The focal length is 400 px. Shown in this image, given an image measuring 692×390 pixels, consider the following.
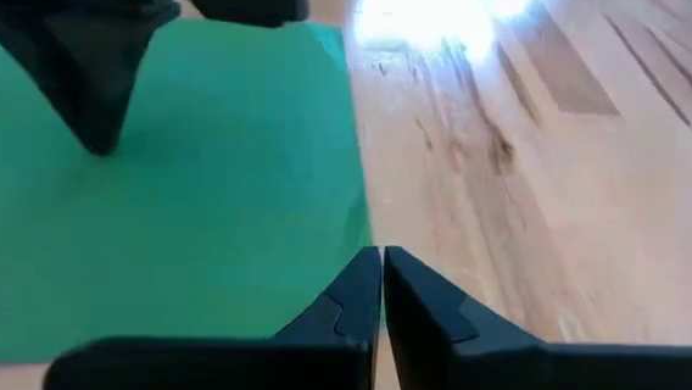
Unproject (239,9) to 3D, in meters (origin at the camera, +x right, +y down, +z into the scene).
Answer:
(-0.036, -0.063, 0.134)

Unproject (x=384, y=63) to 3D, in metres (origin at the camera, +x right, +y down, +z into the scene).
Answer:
(0.026, -0.090, 0.271)

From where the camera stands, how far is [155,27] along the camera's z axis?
16.2 cm

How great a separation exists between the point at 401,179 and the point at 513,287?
7.4cm

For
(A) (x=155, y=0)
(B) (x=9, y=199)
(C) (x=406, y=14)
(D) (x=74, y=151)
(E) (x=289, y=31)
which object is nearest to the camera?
(A) (x=155, y=0)

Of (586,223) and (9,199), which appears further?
(586,223)

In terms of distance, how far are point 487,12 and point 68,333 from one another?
14.13 inches

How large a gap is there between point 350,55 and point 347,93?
0.042m

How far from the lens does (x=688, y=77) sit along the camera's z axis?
304 mm

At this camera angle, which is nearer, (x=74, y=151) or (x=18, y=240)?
(x=18, y=240)

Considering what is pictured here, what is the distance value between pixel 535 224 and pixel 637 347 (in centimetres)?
17.6

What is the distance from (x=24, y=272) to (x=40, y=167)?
58 mm

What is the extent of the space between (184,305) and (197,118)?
0.110m

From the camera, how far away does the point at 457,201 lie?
20.2 cm

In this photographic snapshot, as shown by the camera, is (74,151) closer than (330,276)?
No

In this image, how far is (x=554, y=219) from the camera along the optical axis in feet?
0.658

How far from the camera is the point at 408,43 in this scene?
291mm

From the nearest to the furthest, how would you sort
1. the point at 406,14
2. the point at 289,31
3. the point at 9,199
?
1. the point at 9,199
2. the point at 289,31
3. the point at 406,14

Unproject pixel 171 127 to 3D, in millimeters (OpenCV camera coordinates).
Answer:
(-95, -37, 215)

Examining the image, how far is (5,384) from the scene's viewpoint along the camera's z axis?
0.436ft

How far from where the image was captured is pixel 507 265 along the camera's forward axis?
7.13 inches

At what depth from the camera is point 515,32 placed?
1.044 ft

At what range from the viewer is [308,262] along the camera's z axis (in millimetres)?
172
